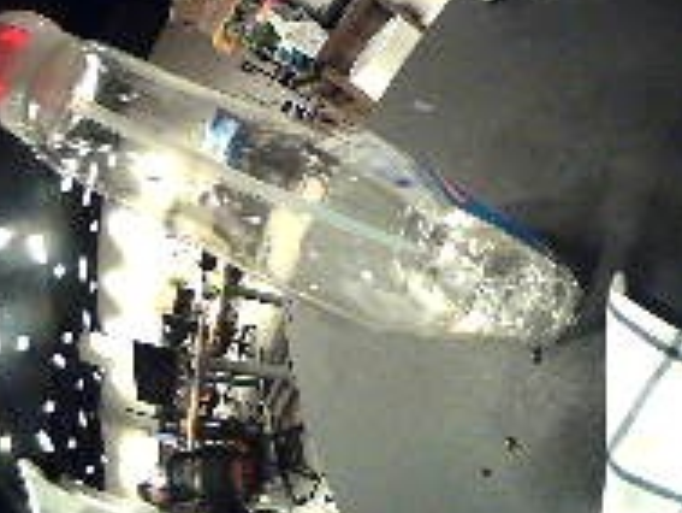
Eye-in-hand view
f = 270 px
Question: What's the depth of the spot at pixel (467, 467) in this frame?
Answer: Along the camera's viewing axis, the spot at pixel (467, 467) is 5.2 inches out.

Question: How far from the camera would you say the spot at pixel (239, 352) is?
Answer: The camera sees the spot at pixel (239, 352) at a depth of 149.1 inches.

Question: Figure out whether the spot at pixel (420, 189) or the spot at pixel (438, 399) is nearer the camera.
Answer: In this photo, of the spot at pixel (438, 399) and the spot at pixel (420, 189), the one closer to the camera is the spot at pixel (420, 189).

